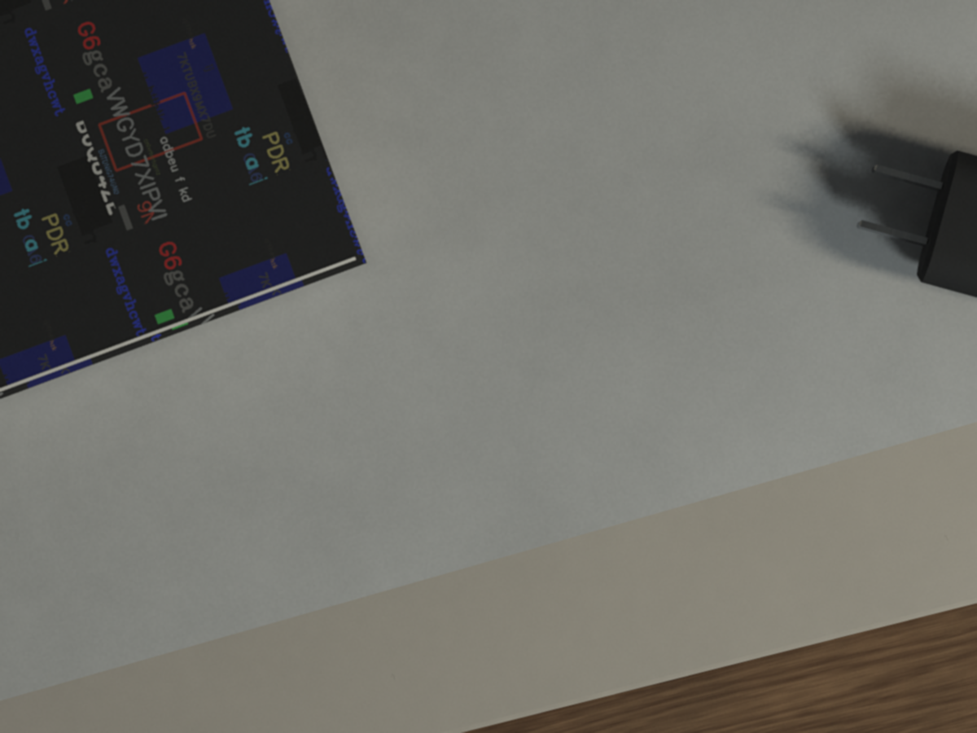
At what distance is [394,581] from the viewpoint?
0.810 meters

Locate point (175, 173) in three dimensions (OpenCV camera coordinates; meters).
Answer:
(-0.067, -0.041, 0.776)

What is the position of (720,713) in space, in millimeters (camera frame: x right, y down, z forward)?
(142, 213, 2228)

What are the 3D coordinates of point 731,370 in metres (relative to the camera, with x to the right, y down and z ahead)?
(0.054, 0.001, 0.811)

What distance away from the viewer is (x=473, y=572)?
136.3 centimetres

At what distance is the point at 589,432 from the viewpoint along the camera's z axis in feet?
2.659

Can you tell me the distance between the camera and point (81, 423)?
31.91 inches

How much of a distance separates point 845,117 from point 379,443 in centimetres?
12.7

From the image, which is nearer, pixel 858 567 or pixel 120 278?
pixel 120 278

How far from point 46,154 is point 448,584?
0.606 m

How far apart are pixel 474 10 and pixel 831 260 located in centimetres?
9.8

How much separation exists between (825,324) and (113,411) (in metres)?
0.160

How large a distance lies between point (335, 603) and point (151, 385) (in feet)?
0.208

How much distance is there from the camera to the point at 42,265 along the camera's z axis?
30.53 inches

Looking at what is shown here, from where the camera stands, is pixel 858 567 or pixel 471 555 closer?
pixel 471 555

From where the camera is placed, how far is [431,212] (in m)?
0.812

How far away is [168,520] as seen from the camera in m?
0.810

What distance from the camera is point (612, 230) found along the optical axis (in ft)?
2.663

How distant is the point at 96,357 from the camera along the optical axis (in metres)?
0.810

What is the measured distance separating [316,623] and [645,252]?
22.58 inches
